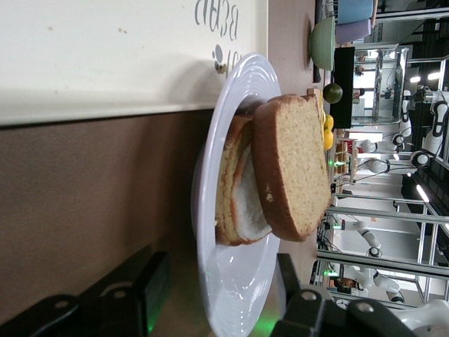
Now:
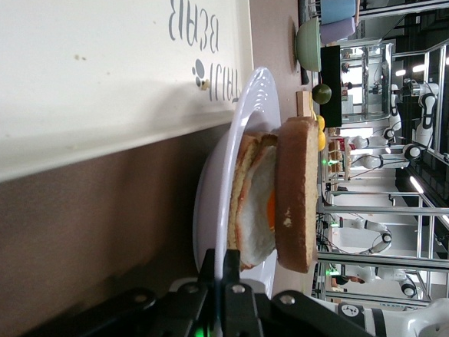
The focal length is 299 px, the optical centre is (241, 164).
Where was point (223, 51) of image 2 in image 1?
[241, 40]
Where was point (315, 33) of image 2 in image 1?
[330, 32]
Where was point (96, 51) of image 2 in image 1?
[134, 26]
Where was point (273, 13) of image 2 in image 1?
[290, 9]
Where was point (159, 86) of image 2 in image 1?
[183, 64]
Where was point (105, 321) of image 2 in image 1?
on the gripper
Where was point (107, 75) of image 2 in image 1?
[142, 49]
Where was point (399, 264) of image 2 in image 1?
[398, 268]
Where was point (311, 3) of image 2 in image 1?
[329, 2]
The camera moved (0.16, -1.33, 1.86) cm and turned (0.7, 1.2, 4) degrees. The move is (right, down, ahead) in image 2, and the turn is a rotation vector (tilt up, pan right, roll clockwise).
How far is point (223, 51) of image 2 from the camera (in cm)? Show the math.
In image 1: (241, 40)
Lens distortion: small
Corrected for the turn = (241, 40) rotated by (-0.7, -1.2, -4) degrees = (226, 45)
Parallax in y = 45 - 51 = -6 px, too small to triangulate
Estimated depth ~ 25.7 cm
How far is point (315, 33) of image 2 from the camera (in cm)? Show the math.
In image 1: (330, 32)
Lens distortion: small
Corrected for the turn = (330, 32) rotated by (-0.7, -1.2, -4) degrees = (314, 31)
Parallax in y = 31 - 33 = -2 px, too small to triangulate
Estimated depth ~ 71.6 cm
